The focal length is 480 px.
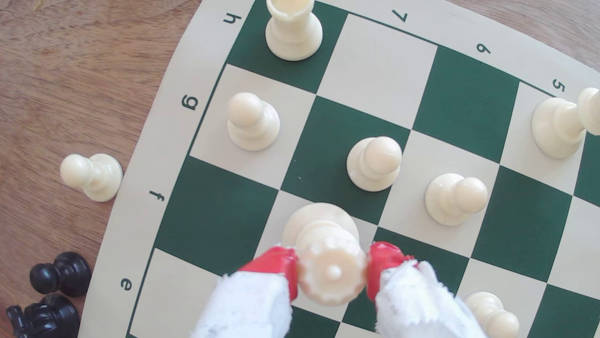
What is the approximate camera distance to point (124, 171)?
0.177 meters

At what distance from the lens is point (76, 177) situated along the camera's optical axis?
149 millimetres

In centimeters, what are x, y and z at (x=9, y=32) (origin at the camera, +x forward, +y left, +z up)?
(19.0, 15.2, 6.9)

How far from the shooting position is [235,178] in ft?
0.572

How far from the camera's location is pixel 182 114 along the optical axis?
17.8 cm

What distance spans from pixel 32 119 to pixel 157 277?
93 mm

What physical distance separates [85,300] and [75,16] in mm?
126

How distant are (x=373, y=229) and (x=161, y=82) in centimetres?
9.9

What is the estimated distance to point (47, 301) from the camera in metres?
0.164

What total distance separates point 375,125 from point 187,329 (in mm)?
105

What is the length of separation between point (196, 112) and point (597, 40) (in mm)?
184

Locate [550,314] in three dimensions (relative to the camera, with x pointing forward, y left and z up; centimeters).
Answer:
(16.2, -10.1, -6.0)

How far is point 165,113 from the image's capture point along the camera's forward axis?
7.03 inches

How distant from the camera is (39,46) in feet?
0.614

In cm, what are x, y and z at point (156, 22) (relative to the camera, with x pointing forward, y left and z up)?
(18.6, 6.1, 6.2)

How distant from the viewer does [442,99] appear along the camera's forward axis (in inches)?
6.93

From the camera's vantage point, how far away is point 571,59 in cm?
17.7

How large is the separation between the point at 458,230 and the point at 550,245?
4.2cm
